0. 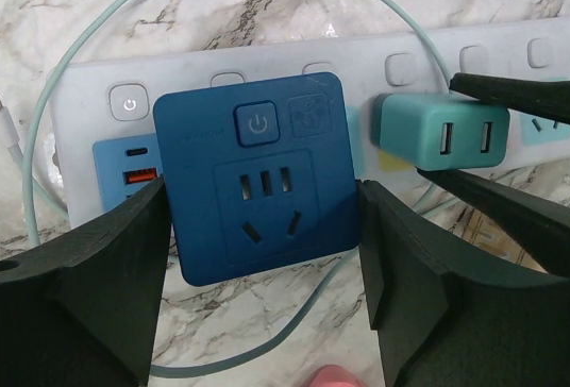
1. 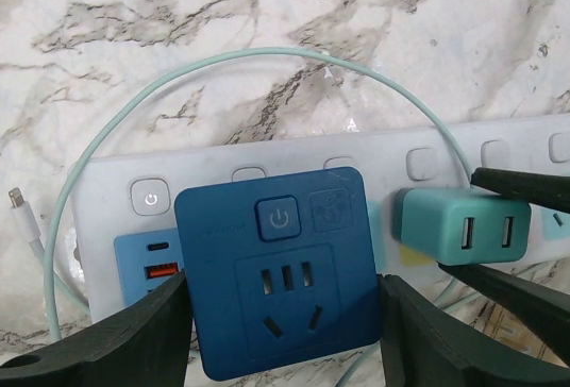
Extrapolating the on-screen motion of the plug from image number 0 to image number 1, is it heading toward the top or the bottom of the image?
the bottom
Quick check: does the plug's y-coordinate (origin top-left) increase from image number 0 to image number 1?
yes
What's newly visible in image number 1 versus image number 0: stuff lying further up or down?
up
